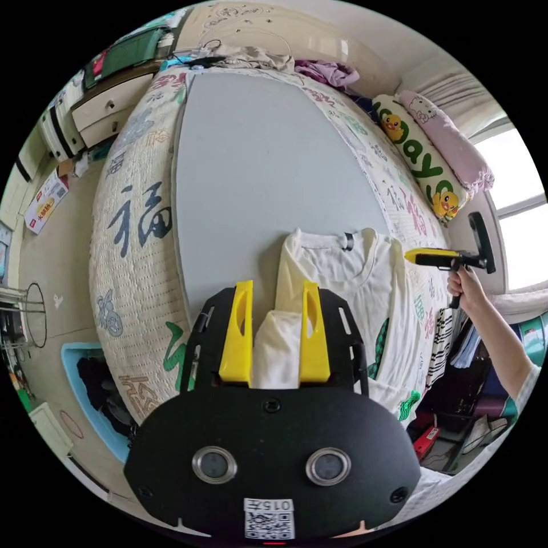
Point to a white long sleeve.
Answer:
(342,285)

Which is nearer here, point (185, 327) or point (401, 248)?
point (185, 327)

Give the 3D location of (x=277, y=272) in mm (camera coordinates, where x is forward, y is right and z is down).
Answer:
(209, 2, -10)

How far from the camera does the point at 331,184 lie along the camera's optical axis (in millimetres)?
284

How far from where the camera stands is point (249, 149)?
0.227 meters

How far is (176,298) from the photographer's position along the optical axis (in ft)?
0.582

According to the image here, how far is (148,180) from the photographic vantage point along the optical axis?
175 millimetres

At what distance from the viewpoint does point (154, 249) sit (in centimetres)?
17.5

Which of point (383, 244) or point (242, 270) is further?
point (383, 244)

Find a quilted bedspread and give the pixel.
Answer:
(131, 240)

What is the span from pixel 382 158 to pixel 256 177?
0.653m

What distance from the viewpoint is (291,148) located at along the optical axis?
0.265 meters

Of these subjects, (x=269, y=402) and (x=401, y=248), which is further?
(x=401, y=248)

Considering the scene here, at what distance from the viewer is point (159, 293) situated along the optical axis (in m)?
0.172

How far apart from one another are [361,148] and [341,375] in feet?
2.234

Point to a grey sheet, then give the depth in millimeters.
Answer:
[268,165], 235 millimeters

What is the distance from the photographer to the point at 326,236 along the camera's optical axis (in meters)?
0.249

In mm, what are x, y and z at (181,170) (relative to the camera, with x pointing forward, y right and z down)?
(180, -140, -161)

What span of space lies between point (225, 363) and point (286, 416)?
3.5 centimetres

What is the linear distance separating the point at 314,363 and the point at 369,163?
2.052 feet
